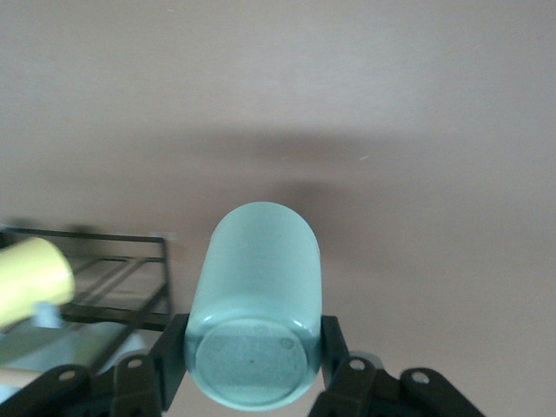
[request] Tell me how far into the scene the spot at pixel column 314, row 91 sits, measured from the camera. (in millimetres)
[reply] About 354 mm
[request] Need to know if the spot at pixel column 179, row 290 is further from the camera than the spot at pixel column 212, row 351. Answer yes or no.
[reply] Yes
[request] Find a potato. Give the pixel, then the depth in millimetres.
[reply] Not in this picture
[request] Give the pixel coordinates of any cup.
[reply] column 254, row 303
